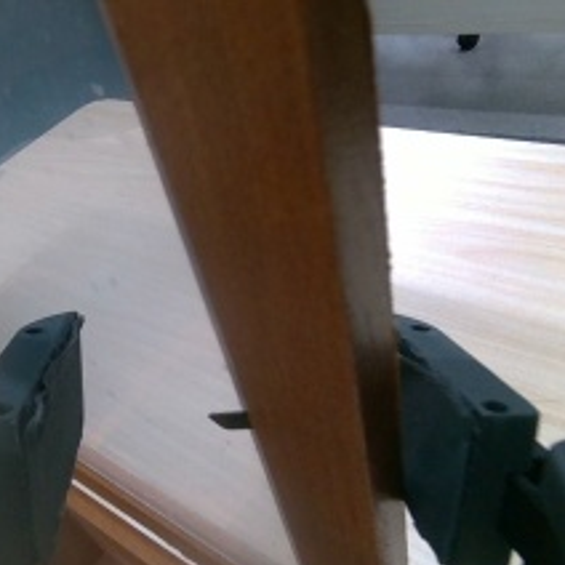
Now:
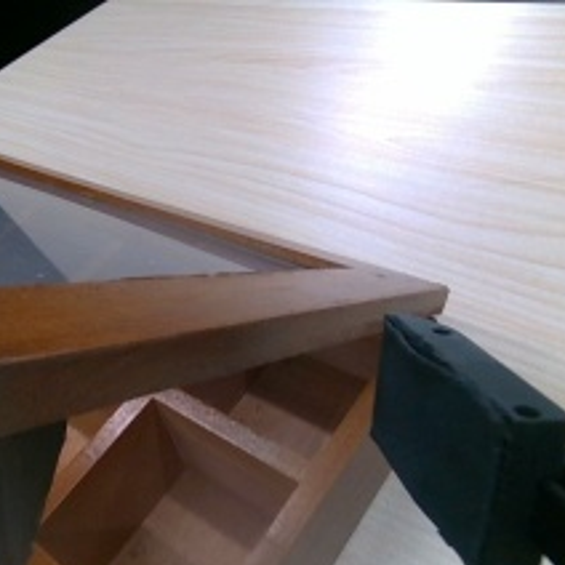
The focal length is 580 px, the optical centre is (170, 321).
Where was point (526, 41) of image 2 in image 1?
[514, 193]
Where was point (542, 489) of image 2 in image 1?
on the gripper
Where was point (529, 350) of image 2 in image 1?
out of view
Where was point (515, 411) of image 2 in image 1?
on the gripper
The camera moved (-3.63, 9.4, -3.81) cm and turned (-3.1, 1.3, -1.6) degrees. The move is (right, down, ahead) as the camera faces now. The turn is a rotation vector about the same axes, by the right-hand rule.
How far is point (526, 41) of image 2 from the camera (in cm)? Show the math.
Match in image 1: (514, 193)
Lens distortion: small
Corrected for the turn = (514, 193) rotated by (3.1, -1.3, 1.6) degrees = (505, 171)
Disparity in y = 171 − 41 = 130 px
Pixels from centre = 171 − 321 = -150 px
Depth = (focal length × move down − pixels from centre × move ahead) / disparity = (580 × 9.4 − (-150) × (-3.81)) / 130 = (5452 − 571.5) / 130 = 4880.5 / 130 = 37.5 cm
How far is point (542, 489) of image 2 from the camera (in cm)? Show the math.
Match in image 1: it moves with the camera, so can't triangulate
Estimated depth ≈ 7.1 cm
